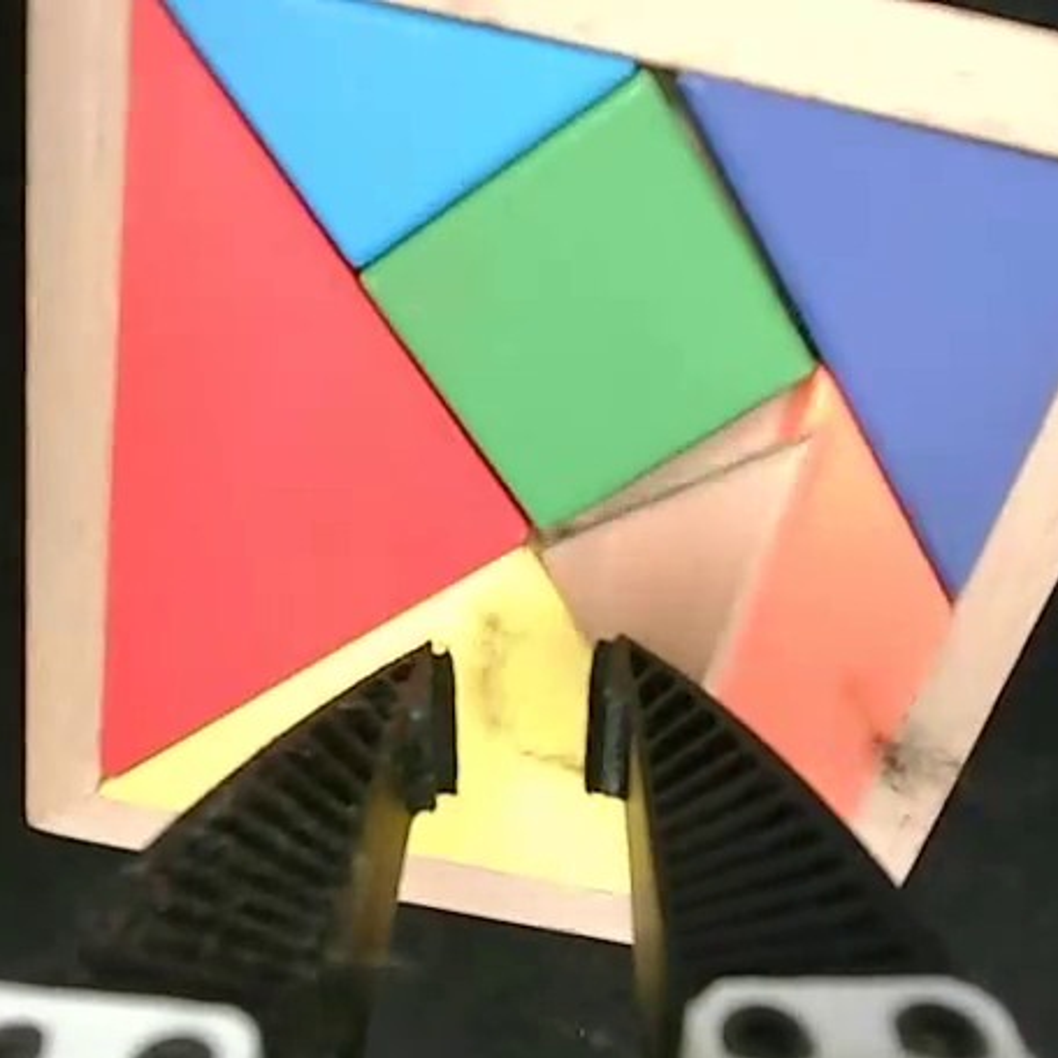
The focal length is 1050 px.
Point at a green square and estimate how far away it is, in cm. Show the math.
Pixel: (588, 328)
Edges: (453, 408), (733, 217)
Apparent size = √((733 - 453)² + (408 - 217)²) = 339 px
Physical size ≈ 3.9 cm
Distance from the camera = focal length × physical size / apparent size = 1050 × 3.9 / 339 = 12.1 cm
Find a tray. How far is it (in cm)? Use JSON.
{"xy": [493, 880], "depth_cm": 16.0}
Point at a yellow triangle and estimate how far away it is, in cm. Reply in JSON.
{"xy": [518, 776], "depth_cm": 15.2}
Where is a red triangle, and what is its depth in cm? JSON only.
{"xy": [261, 441], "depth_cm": 13.1}
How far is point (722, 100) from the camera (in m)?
0.115
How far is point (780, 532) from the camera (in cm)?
13.5
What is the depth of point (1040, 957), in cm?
16.8
